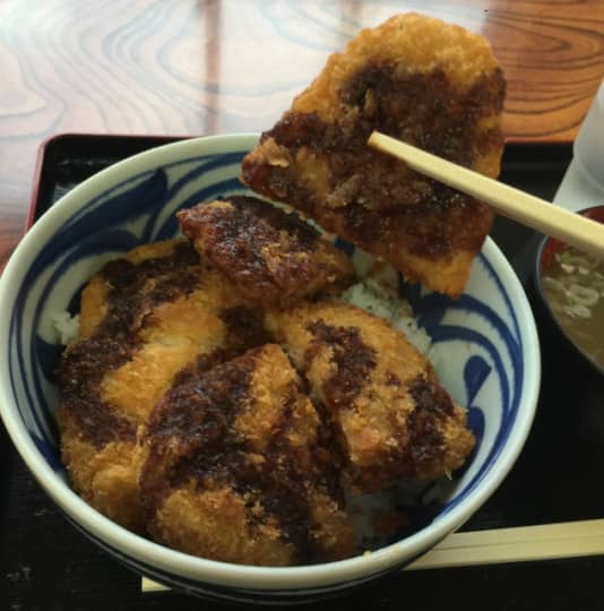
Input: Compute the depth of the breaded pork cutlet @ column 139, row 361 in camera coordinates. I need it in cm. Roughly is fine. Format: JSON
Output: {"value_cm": 30}
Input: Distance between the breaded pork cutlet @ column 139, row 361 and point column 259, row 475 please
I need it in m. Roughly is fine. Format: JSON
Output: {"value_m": 0.05}
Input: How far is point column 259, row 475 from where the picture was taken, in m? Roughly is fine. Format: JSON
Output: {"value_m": 0.27}
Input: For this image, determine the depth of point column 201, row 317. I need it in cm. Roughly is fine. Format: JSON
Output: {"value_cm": 31}
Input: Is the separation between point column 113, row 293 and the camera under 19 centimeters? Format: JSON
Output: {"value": false}
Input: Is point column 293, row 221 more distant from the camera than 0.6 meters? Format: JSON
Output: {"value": false}
